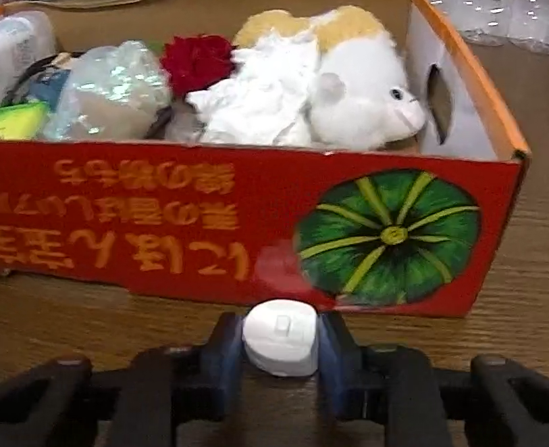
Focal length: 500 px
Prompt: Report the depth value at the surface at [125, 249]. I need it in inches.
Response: 7

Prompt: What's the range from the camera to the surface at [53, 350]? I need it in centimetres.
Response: 17

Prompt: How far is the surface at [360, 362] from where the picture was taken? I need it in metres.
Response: 0.10

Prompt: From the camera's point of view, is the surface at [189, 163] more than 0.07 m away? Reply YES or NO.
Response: YES

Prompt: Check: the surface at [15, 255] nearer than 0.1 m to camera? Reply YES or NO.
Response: NO

